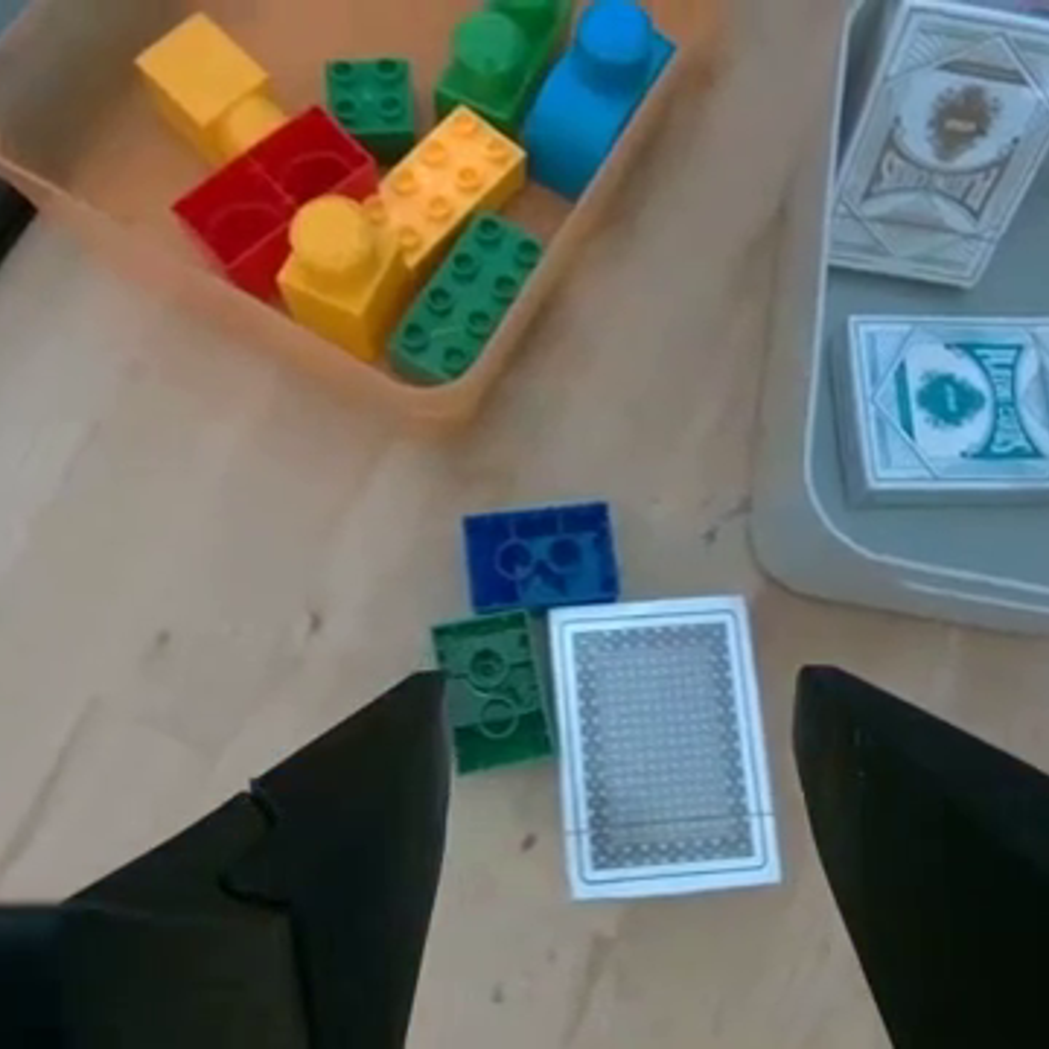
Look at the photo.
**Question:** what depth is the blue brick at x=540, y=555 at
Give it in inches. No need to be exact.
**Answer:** 12 in

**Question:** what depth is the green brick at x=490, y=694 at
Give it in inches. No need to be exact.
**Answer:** 12 in

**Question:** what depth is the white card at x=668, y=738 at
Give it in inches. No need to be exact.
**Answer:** 12 in

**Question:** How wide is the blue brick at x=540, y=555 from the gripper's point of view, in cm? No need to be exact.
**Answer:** 3 cm

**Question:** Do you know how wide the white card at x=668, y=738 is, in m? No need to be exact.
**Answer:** 0.06 m

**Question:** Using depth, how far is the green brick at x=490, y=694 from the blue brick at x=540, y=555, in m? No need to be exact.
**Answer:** 0.05 m

